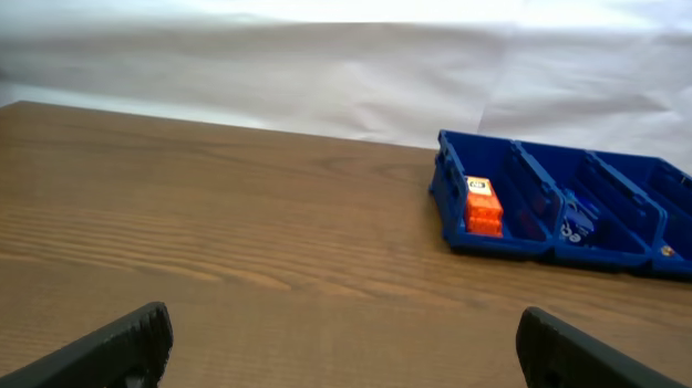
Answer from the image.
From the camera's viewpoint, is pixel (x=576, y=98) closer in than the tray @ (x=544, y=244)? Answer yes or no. no
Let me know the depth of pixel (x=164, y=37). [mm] 546
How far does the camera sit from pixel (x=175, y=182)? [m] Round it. 0.44
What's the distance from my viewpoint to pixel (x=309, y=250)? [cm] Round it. 37
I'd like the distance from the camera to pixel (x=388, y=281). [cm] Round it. 35
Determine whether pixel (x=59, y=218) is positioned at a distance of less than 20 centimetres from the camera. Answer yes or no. no
